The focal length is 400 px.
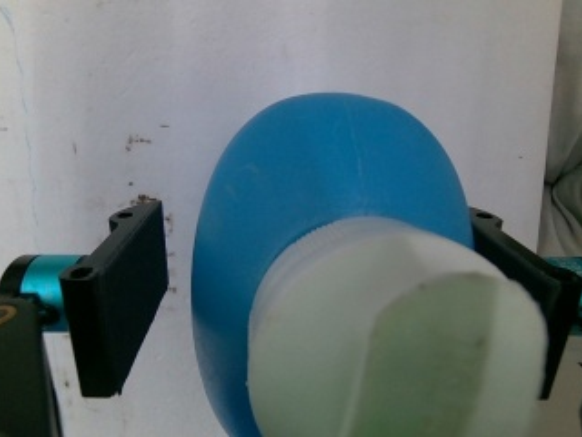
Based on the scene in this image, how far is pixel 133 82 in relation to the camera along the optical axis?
20.9 centimetres

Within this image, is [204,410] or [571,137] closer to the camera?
[204,410]

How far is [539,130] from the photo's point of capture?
24.3 cm

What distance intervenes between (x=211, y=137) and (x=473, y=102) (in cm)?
15.2

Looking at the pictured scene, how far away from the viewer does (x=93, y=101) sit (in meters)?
0.21

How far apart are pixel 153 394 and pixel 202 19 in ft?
0.73

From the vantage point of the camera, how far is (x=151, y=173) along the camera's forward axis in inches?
8.59

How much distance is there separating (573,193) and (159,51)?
0.41 meters

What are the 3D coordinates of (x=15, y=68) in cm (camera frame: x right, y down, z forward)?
(-14.8, -8.0, 20.0)

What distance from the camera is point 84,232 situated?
0.717ft

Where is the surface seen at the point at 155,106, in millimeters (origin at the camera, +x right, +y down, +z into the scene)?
(-75, -62, 213)

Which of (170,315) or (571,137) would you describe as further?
(571,137)

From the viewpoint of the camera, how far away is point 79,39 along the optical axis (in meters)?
0.20

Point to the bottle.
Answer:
(333, 182)

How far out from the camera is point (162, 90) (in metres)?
0.21

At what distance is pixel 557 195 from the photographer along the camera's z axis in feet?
1.41

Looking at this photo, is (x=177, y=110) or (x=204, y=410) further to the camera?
(x=204, y=410)

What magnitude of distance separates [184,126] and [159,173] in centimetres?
3.0
